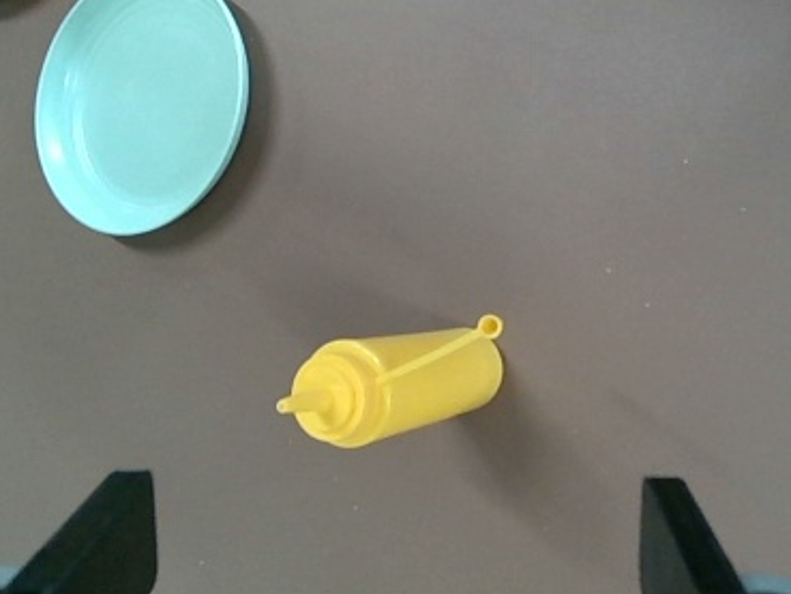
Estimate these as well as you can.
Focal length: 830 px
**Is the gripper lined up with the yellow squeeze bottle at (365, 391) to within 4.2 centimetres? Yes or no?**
No

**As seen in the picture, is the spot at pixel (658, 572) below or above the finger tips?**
Below

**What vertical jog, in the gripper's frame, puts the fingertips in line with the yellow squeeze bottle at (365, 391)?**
0.047 metres down

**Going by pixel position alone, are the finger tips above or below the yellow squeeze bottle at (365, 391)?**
Below

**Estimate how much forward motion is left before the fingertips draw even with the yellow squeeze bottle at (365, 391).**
About 0.186 metres

